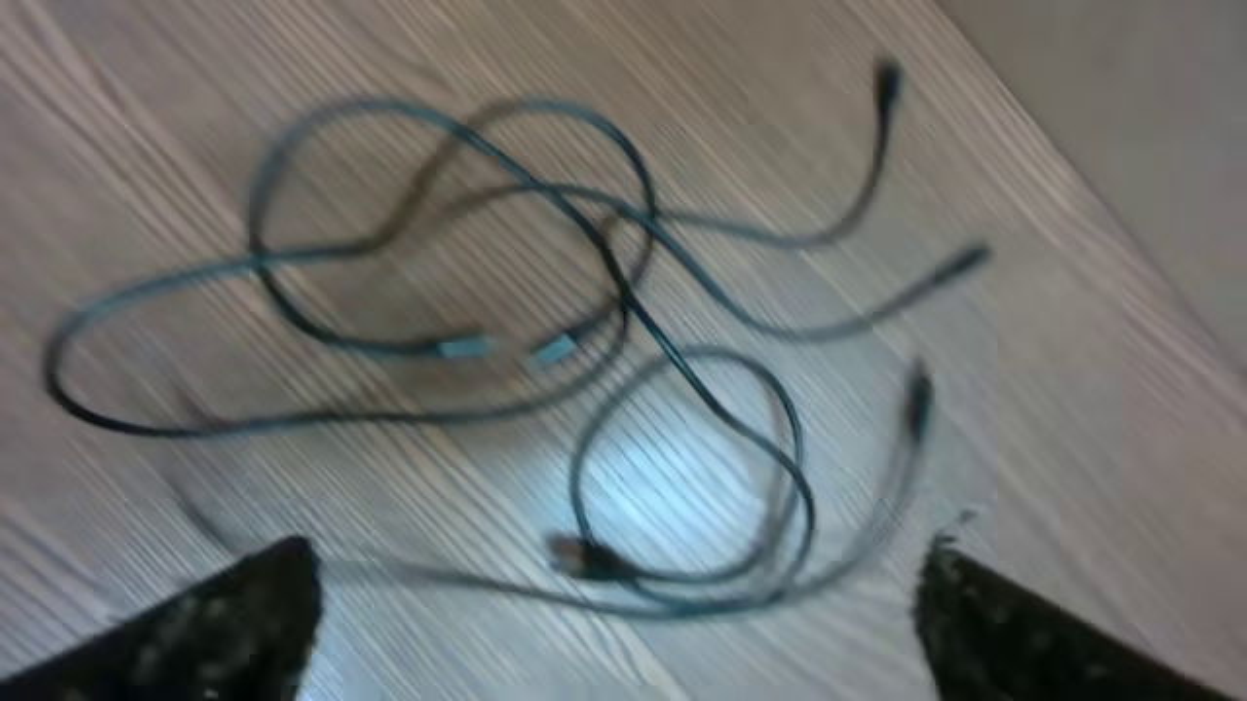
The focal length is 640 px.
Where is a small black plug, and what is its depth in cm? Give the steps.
Location: (587, 561)
Edges: (547, 547), (634, 576)
Apparent size = sqrt((634 - 547)**2 + (576 - 547)**2) = 92 px
Actual size ~ 4.8 cm
Depth = focal length * actual size / apparent size = 640 * 4.8 / 92 = 33.4 cm
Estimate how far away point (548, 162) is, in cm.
33.6
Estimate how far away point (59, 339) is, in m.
0.298
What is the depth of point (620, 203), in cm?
34.1
